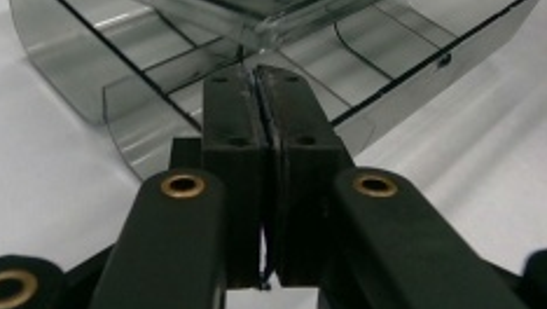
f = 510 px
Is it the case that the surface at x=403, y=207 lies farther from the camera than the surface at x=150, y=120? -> nope
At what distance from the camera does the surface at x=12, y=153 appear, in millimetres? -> 158
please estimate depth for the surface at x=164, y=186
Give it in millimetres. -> 77
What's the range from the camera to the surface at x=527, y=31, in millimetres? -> 283
